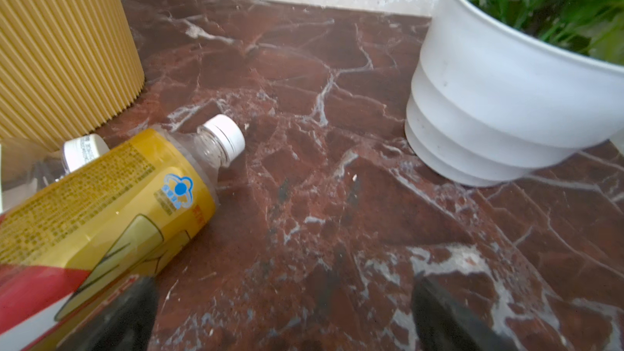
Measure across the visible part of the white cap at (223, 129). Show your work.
Physical size ≈ 2.9 cm
Opposite edges: (214, 116), (240, 153)
Size in pixels = √((240 - 214)² + (153 - 116)²) = 45 px
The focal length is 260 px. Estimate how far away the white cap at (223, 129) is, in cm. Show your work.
Distance = focal length × physical size / size in pixels = 260 × 2.9 / 45 = 16.8 cm
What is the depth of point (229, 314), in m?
0.149
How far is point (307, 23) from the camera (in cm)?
35.3
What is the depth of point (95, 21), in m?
0.190
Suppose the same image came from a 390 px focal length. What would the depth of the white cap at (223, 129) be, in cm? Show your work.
Distance = focal length × physical size / size in pixels = 390 × 2.9 / 45 = 25.1 cm
